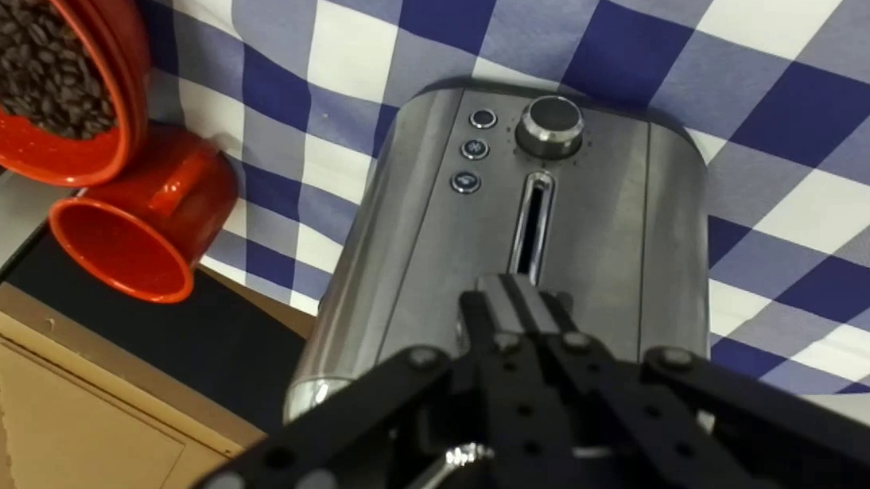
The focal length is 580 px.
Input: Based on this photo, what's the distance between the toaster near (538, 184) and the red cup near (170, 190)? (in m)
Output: 0.214 m
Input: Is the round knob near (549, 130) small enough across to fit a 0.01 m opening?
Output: nope
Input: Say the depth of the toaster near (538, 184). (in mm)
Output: 239 mm
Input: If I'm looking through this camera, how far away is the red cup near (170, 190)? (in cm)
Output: 33.9 cm
